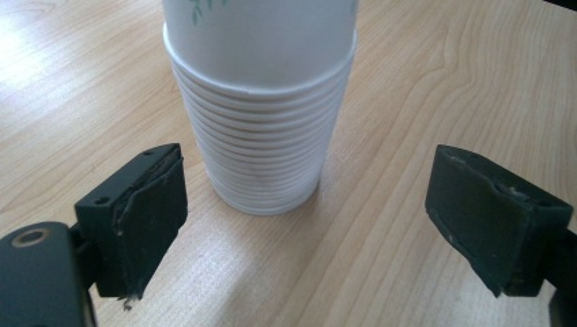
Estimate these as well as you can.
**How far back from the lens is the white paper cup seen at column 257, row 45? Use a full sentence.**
The white paper cup seen at column 257, row 45 lies at roughly 8.3 cm from the camera.

